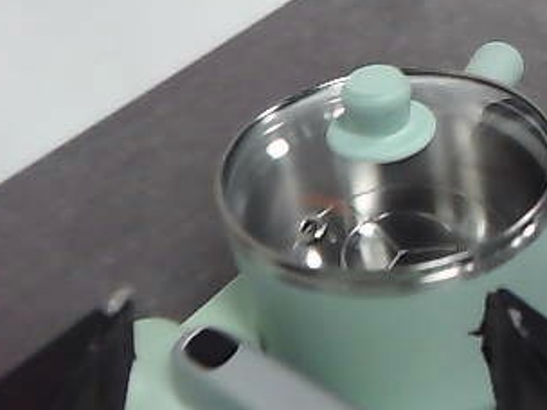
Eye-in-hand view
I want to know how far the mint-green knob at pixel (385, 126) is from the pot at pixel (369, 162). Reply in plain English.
distance from the mint-green knob at pixel (385, 126) to the pot at pixel (369, 162) is roughly 24 millimetres
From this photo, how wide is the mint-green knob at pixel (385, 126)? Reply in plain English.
The real-world width of the mint-green knob at pixel (385, 126) is close to 43 millimetres.
